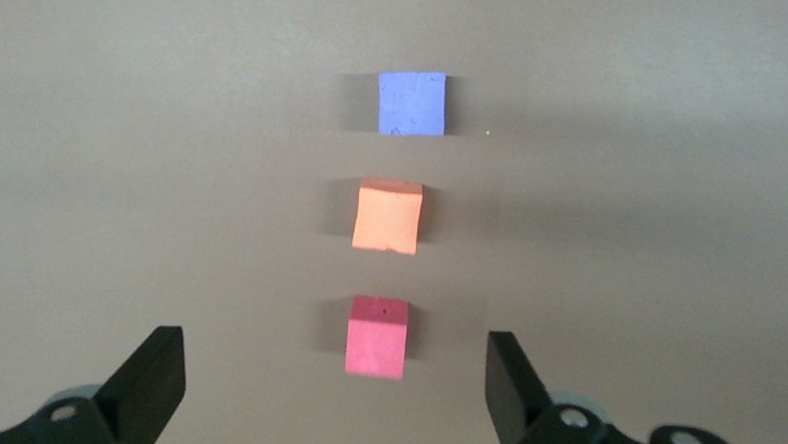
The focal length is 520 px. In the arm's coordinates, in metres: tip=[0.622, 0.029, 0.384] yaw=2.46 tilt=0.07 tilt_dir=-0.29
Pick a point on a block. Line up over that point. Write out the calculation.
Block: pixel (388, 203)
Spot straight below the gripper: (382, 186)
Gap right in the image ≈ 0.006 m
Gap up in the image ≈ -0.014 m
Image right, in the arm's axes = (cos(yaw), sin(yaw)) = (cos(2.46), sin(2.46)) = (-0.777, 0.630)
Image up, in the arm's axes = (-sin(yaw), cos(yaw)) = (-0.630, -0.777)
Move = gap right × image right + gap up × image up = 0.006 × (-0.777, 0.630) + (-0.014) × (-0.630, -0.777) = (0.004, 0.015) m
Target = tip + move = (0.622, 0.029) + (0.004, 0.015) = (0.626, 0.044) m
Length of the move = √(0.004² + 0.015²) = 0.016 m
Lined up before the move (within 0.02 m)? 0.016 < 0.02, so yes
